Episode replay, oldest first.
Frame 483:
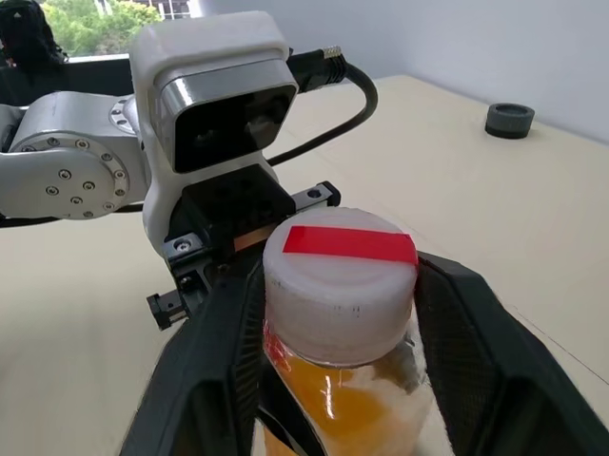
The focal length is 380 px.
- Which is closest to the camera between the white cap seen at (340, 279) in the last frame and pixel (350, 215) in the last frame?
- The white cap seen at (340, 279) in the last frame is nearer the lens.
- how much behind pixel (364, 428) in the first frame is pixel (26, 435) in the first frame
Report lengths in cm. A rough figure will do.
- by 10 centimetres
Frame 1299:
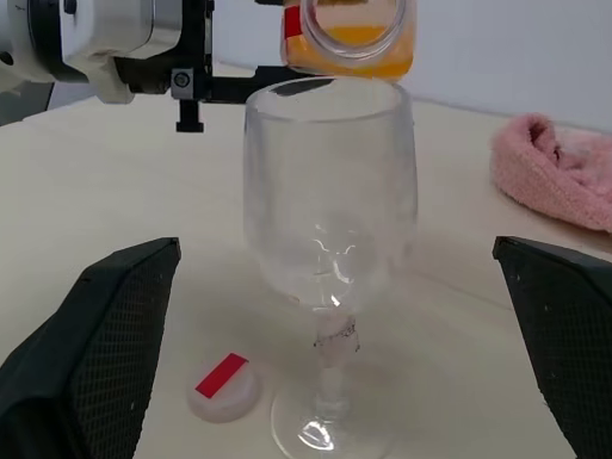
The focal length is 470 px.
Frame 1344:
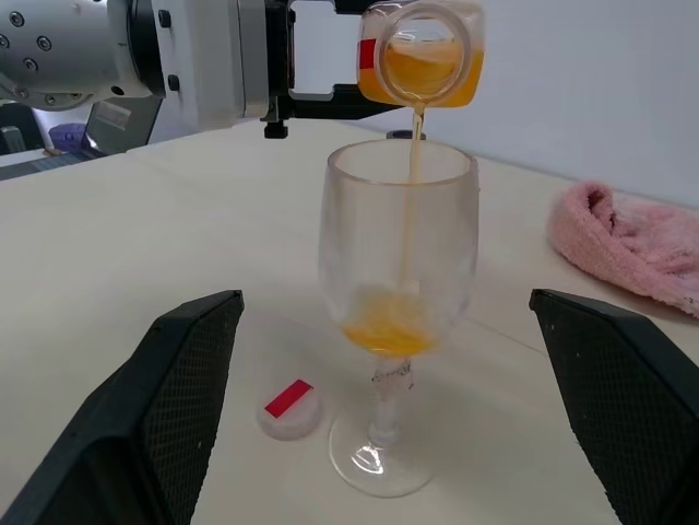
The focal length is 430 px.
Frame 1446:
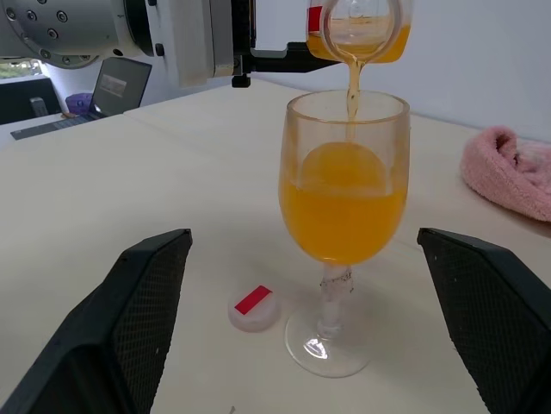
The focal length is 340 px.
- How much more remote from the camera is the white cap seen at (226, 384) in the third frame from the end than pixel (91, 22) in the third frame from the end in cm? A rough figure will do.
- Something like 12 centimetres.
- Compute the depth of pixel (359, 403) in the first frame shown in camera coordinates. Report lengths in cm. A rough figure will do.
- I'd say 11 centimetres.
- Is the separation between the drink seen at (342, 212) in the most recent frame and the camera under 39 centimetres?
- Yes.
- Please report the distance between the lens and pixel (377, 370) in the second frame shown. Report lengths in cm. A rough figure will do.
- The depth is 27 centimetres.
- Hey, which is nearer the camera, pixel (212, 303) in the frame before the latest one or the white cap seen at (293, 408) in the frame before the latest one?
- Going with pixel (212, 303) in the frame before the latest one.
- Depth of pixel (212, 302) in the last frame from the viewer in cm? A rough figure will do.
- About 27 centimetres.
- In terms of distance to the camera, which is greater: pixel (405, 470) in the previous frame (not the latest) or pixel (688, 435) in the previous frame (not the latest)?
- The more distant is pixel (405, 470) in the previous frame (not the latest).
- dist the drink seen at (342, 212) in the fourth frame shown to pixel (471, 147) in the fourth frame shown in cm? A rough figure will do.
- roughly 29 centimetres
